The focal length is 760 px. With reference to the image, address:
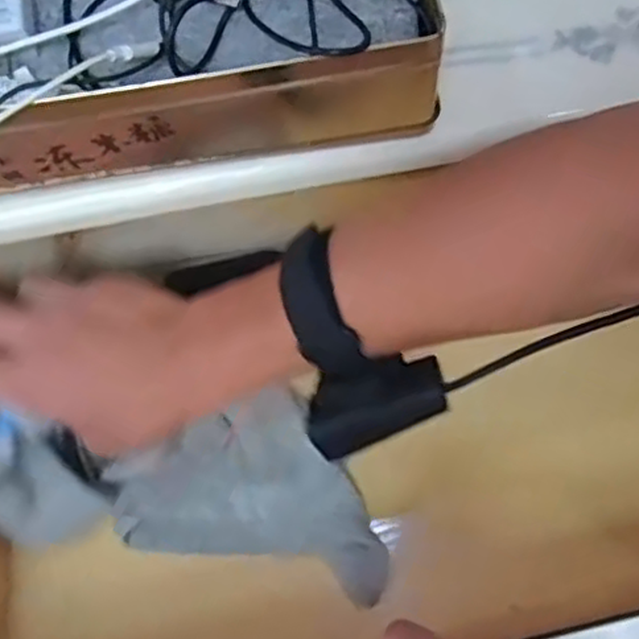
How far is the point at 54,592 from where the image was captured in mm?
481

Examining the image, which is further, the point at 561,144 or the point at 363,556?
the point at 363,556

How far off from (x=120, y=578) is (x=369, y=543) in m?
0.15

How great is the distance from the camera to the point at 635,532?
1.576 ft

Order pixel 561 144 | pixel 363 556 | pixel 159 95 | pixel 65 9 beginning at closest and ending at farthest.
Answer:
pixel 561 144
pixel 159 95
pixel 65 9
pixel 363 556

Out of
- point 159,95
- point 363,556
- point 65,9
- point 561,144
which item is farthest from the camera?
point 363,556

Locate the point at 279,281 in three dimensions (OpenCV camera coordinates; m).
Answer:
(-0.017, -0.020, 0.361)

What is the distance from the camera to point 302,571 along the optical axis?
494mm

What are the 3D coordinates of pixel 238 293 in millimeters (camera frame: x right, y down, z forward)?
(-38, -15, 380)

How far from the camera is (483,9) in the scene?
1.547 ft

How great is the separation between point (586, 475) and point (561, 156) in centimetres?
28.7

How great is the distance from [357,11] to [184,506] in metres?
0.31

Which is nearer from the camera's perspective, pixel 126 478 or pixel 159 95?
pixel 159 95

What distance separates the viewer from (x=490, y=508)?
493 mm

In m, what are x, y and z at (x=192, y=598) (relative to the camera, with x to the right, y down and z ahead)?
(-0.074, 0.163, 0.492)

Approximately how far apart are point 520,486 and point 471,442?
0.04m

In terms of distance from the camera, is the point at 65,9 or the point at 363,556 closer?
the point at 65,9

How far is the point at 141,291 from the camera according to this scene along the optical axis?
413 millimetres

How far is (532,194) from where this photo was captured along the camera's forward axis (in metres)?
0.28

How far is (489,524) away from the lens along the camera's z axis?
1.601 feet

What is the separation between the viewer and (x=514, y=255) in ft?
0.98

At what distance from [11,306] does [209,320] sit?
0.417 ft

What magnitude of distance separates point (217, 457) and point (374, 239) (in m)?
0.23
